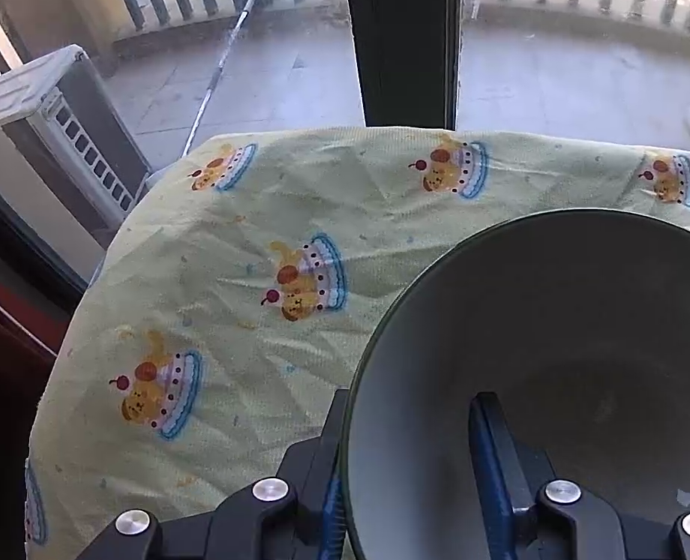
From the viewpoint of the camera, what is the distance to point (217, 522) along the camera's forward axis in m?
0.067

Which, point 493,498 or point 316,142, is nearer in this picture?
point 493,498

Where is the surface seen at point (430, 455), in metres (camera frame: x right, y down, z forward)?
(0.019, 0.041, 0.101)

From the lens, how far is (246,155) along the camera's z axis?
22.8 centimetres

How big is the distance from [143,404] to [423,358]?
121 mm

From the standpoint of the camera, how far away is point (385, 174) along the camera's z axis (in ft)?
0.692

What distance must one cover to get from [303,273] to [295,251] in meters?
0.012

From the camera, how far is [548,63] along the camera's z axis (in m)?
1.341

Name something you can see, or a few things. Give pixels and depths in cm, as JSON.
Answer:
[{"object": "yellow cartoon-print tablecloth", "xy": [258, 360], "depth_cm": 17.6}, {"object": "large grey-white bowl", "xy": [595, 345], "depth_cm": 11.5}]

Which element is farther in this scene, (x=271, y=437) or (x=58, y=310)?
(x=58, y=310)

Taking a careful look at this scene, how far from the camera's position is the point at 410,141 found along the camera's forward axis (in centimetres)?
21.9

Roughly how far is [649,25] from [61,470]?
217.3 centimetres

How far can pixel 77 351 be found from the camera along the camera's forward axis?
0.172 m

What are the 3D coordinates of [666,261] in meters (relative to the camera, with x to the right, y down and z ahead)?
(0.086, -0.005, 0.102)

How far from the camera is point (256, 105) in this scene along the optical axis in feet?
4.619

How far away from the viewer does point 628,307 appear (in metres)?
0.110

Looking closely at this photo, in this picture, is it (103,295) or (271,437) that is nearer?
(271,437)

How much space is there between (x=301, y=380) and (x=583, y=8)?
194.4 centimetres
